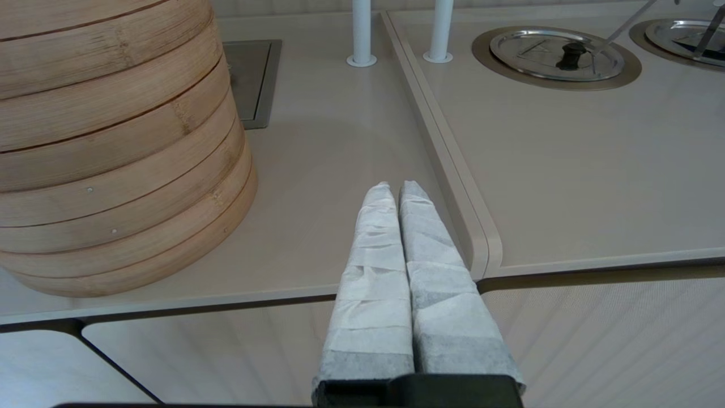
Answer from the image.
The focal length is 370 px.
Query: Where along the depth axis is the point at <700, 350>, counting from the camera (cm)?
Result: approximately 50.7 centimetres
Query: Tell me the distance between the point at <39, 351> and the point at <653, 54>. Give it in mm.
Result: approximately 1042 millimetres
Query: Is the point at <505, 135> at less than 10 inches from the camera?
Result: no
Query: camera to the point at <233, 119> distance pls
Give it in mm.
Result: approximately 372 millimetres
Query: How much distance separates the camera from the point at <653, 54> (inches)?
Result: approximately 27.3 inches
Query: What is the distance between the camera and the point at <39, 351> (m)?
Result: approximately 0.372 metres
